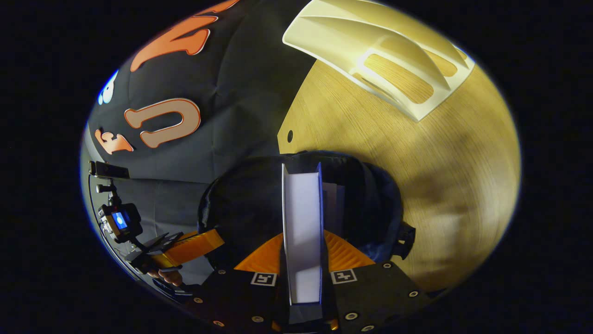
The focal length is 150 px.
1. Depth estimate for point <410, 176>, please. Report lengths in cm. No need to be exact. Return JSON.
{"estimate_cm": 17}
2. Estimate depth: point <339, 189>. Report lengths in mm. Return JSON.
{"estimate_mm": 220}
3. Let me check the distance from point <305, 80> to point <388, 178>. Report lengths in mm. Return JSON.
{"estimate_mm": 479}
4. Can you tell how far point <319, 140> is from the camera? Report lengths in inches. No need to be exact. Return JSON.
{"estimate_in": 15}
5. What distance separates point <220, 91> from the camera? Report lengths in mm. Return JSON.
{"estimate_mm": 387}
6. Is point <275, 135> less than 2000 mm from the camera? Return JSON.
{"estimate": true}
